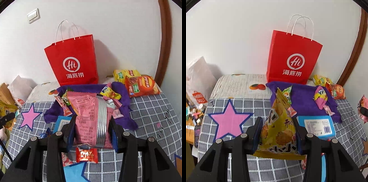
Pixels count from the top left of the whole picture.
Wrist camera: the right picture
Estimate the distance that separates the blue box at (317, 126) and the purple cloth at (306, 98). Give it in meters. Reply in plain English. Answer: Straight-line distance, the blue box at (317, 126) to the purple cloth at (306, 98): 0.193 meters.
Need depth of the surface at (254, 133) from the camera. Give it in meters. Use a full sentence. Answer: Along the camera's viewing axis, the surface at (254, 133) is 0.073 meters out.
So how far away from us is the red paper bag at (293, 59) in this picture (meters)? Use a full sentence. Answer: The depth of the red paper bag at (293, 59) is 0.360 meters.
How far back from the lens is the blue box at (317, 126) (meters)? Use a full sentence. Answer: Relative to the camera, the blue box at (317, 126) sits at a depth of 0.253 meters.
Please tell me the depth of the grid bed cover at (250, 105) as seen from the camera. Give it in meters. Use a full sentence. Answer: The depth at the grid bed cover at (250, 105) is 0.336 meters.
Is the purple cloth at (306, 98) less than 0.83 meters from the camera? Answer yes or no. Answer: yes
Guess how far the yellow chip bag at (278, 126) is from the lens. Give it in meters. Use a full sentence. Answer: Measured from the camera, the yellow chip bag at (278, 126) is 0.076 meters away.
